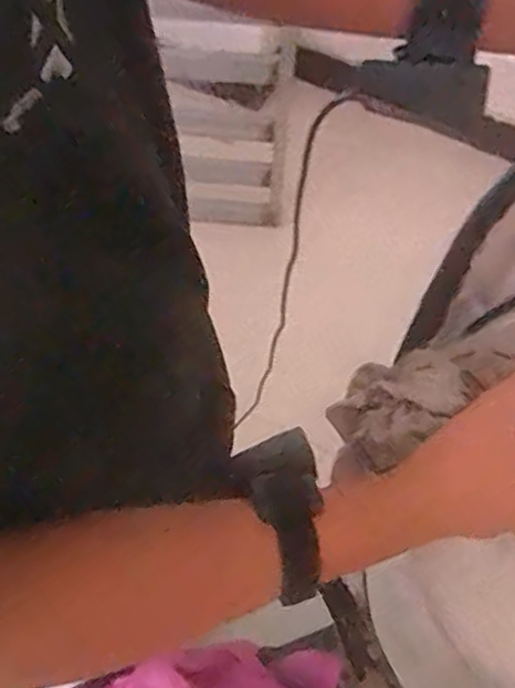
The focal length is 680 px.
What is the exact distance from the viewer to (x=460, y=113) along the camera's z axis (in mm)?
403

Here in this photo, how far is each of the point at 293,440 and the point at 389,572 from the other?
32.7 centimetres

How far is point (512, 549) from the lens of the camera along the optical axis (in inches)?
21.88

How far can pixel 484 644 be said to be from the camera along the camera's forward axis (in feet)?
1.965

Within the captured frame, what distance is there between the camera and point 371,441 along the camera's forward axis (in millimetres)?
425

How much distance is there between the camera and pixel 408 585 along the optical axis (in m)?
0.665

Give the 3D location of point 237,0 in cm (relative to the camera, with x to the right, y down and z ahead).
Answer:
(-1.1, -18.4, 41.6)

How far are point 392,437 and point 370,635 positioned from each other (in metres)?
0.364

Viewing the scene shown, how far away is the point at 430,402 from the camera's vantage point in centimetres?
41.4

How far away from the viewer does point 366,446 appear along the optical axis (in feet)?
1.402

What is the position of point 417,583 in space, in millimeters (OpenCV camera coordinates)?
(164, 248, 666)

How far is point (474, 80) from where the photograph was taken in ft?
1.291

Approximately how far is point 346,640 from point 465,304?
37.4cm

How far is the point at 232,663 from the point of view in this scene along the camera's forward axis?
24.74 inches

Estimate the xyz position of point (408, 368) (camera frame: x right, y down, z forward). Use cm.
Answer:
(9.5, 1.9, 43.3)
